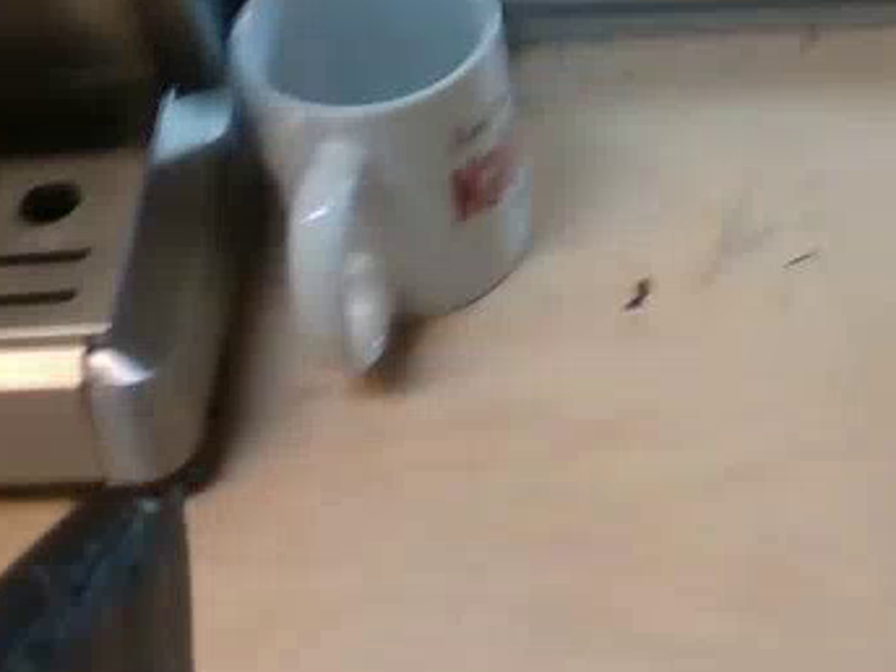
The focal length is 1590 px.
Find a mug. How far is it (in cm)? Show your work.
Location: (392, 152)
Endpoints: (274, 181), (513, 117)
Apparent size = sqrt((513 - 274)^2 + (181 - 117)^2) = 247 px
True size ≈ 7.6 cm
Depth = focal length * true size / apparent size = 1590 * 7.6 / 247 = 48.9 cm
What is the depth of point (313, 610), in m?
0.45
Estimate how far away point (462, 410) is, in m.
0.49
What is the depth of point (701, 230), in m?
0.54
